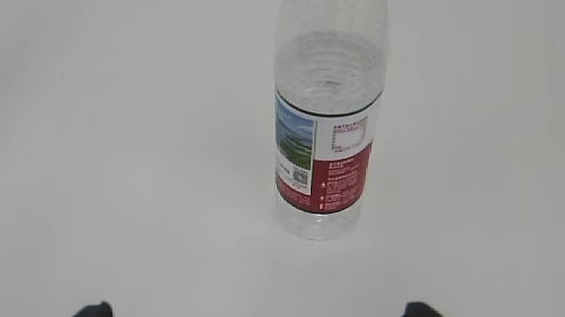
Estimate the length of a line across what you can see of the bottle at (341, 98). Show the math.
Real size ≈ 5.8 cm
Edge pixels: (276, 98), (379, 98)
Apparent size = 379 - 276 = 103 px
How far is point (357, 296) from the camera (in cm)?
37.2
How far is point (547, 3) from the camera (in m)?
0.567
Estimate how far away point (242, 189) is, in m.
0.435
